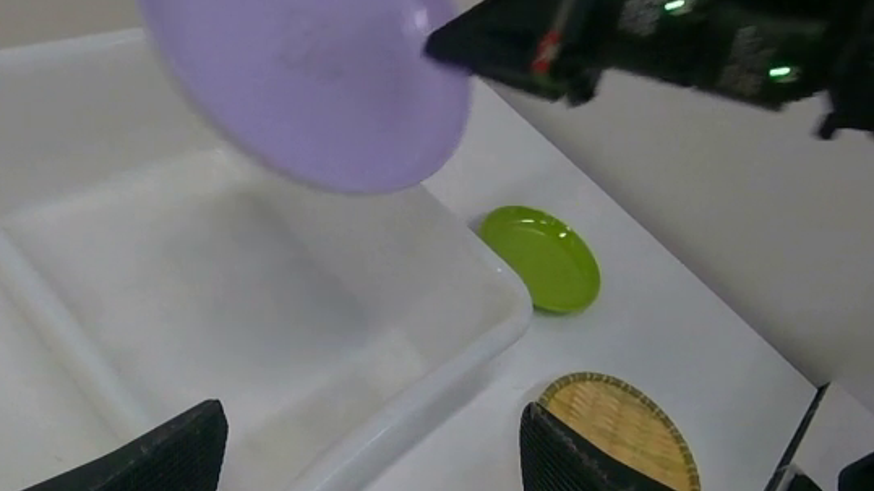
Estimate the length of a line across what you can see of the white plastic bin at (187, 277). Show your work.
True span ≈ 42.1 cm
Opposite edges: (7, 50), (409, 444)
Span in pixels = sqrt((409 - 7)^2 + (444 - 50)^2) = 563 px
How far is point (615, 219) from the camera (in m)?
0.83
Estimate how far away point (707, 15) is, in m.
0.31
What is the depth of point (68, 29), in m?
0.55
